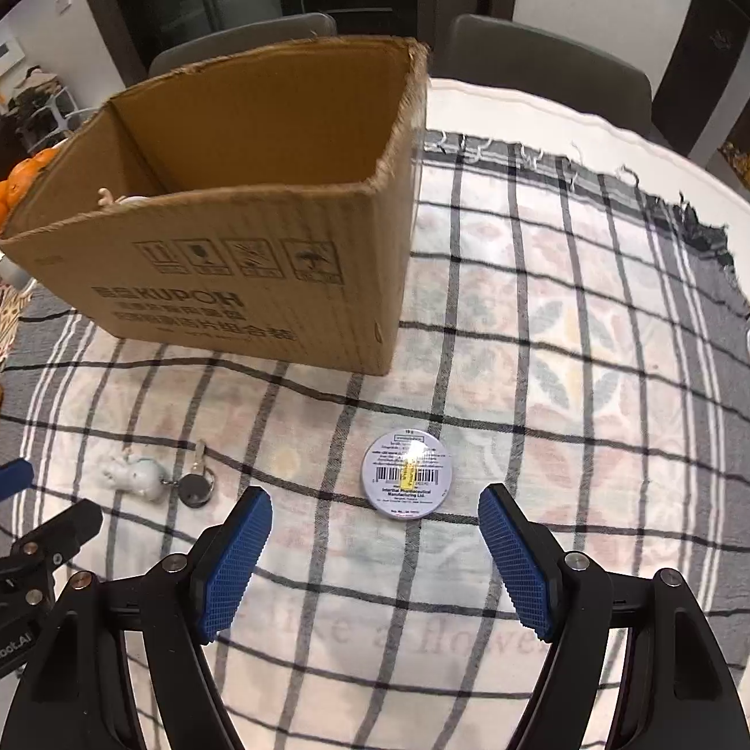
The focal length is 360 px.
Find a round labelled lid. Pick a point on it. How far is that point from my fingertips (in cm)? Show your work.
Where the fingertips would meet: at (376, 495), depth ~ 12.9 cm
Round labelled lid: at (408, 467), depth ~ 18.8 cm
Forward = object depth - fingertip depth = 18.8 - 12.9 = 5.9 cm
Right of the fingertips ~ 1.7 cm
Down from the fingertips ~ 0.1 cm
Total distance = sqrt(forward**2 + right**2 + down**2) = sqrt(5.9**2 + 1.7**2 + 0.1**2) = 6.1 cm
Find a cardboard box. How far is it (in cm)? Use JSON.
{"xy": [280, 160], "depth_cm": 21.6}
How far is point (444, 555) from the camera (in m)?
0.189
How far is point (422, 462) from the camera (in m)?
0.188
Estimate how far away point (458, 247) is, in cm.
25.1
